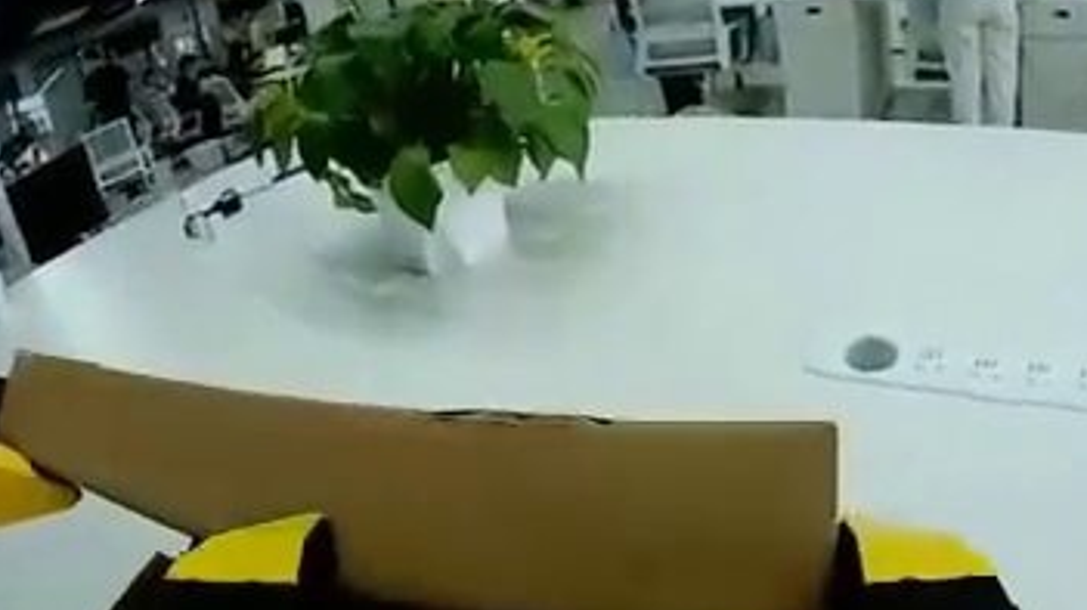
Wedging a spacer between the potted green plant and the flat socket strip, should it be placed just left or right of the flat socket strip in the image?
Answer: left
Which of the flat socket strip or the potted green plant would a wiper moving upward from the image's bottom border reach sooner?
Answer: the flat socket strip
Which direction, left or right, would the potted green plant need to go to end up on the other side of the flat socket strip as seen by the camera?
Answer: right
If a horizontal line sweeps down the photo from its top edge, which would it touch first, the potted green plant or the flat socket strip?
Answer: the potted green plant
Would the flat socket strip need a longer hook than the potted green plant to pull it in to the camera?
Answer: no
